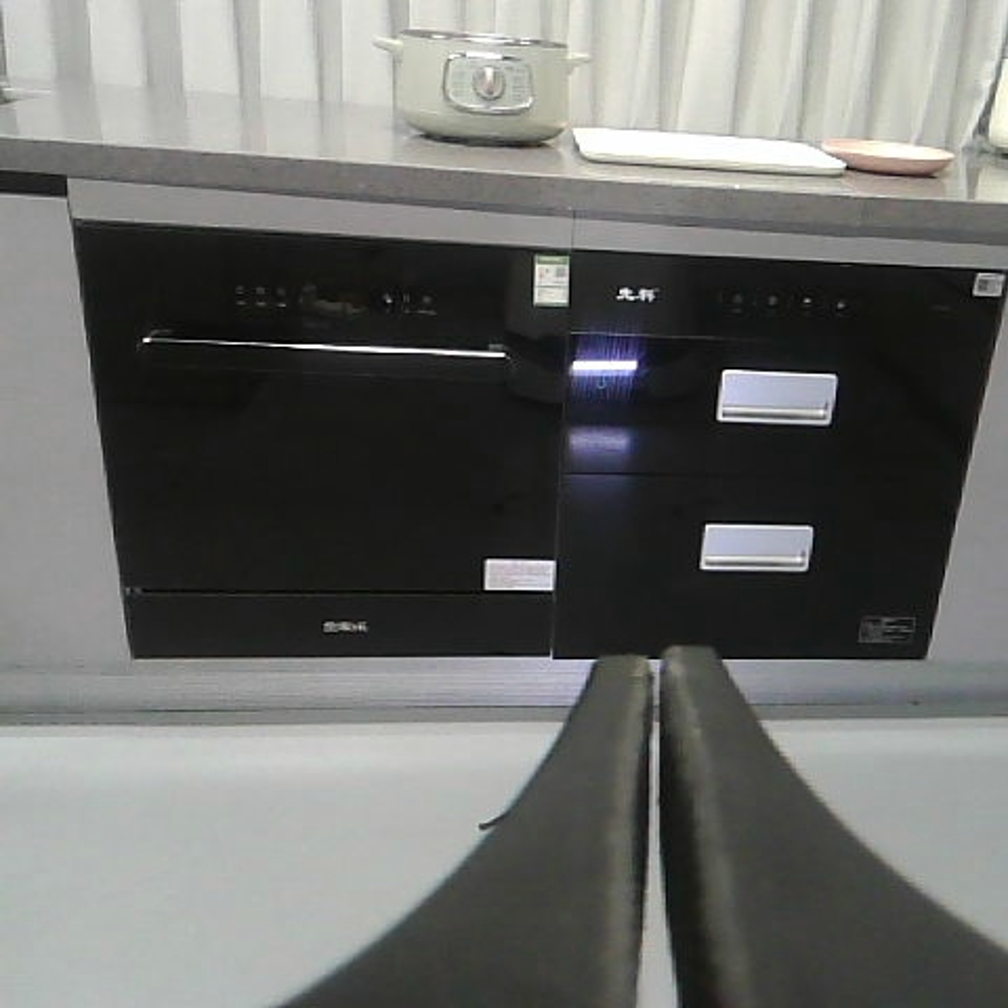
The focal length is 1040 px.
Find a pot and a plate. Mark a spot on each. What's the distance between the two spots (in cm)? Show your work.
Pot: pixel (488, 89), depth ≈ 139.0 cm
Plate: pixel (870, 156), depth ≈ 149.5 cm
Difference across the image ≈ 53.4 cm
Depth difference = 149.5 − 139.0 = 10.5 cm
Total distance = √(difference across the image² + depth difference²) = √(53.4² + 10.5²) = 54.4 cm
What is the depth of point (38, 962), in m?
1.135
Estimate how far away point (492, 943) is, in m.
0.067
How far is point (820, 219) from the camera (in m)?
1.324
